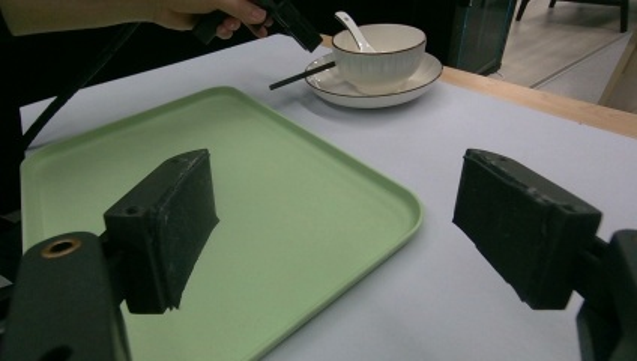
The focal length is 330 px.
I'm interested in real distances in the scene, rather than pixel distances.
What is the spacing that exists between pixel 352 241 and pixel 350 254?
1.2 cm

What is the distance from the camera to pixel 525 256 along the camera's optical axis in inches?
3.23

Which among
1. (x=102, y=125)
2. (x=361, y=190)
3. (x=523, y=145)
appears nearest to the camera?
(x=361, y=190)

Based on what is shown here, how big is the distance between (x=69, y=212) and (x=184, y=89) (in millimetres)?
285

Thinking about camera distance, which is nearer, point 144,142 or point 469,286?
point 469,286

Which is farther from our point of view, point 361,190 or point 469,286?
point 361,190

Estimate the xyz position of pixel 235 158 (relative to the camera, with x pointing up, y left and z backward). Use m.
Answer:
(0.022, 0.087, -0.343)

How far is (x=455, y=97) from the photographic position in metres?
0.41

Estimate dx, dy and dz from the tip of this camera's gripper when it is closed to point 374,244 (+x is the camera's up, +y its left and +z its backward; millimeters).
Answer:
(-40, -32, -125)

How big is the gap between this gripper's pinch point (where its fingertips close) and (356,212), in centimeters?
15.5

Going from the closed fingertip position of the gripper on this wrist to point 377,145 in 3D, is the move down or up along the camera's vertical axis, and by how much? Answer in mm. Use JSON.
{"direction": "up", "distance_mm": 43}

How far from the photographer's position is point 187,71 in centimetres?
59.7

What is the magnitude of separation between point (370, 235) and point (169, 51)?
86.3cm

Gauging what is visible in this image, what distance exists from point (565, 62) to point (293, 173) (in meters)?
2.92

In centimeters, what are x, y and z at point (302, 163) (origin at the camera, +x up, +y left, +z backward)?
(1.7, 1.5, -32.4)

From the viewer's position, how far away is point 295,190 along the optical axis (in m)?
0.29

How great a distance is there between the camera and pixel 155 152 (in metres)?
0.37

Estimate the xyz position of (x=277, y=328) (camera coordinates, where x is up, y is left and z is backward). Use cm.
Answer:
(-8.9, 2.4, -19.6)

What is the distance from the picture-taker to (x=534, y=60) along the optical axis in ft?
8.16

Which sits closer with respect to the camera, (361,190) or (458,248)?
(458,248)

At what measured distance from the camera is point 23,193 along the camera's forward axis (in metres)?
0.31

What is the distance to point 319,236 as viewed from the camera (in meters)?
0.25

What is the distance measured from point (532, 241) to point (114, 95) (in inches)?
24.43

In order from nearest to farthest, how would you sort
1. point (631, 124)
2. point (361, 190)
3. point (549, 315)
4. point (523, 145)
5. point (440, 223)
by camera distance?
point (549, 315) < point (440, 223) < point (361, 190) < point (523, 145) < point (631, 124)

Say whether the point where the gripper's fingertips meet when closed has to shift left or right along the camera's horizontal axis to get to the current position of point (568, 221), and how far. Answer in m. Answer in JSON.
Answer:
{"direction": "right", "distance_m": 0.047}

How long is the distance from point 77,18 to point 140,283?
1.314ft

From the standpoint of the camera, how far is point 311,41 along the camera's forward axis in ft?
1.32
